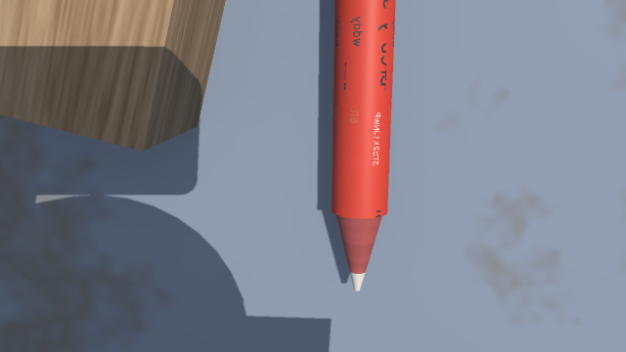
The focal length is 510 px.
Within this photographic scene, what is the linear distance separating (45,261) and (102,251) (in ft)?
0.053

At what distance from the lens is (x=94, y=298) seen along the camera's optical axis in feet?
0.472

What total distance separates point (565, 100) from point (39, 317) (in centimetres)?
15.7

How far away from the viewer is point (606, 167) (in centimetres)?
13.9

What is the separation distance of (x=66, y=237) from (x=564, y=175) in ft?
0.453

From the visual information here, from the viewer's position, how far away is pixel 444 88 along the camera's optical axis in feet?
0.440

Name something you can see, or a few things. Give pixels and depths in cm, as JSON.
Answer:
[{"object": "block", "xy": [108, 66], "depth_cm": 8.7}, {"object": "marker", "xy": [361, 124], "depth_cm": 12.1}]

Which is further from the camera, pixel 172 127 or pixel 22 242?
pixel 22 242

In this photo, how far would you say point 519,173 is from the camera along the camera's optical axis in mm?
139

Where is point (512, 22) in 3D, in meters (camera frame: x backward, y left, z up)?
(-0.131, -0.051, 0.040)

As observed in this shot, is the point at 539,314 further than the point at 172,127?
Yes

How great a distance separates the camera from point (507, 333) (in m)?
0.148

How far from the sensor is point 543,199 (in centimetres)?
14.0

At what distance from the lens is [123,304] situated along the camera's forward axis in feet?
0.473

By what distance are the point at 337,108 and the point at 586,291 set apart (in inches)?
3.56

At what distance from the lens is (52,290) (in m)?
0.143

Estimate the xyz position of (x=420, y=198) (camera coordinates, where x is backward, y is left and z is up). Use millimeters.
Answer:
(-140, -29, -6)
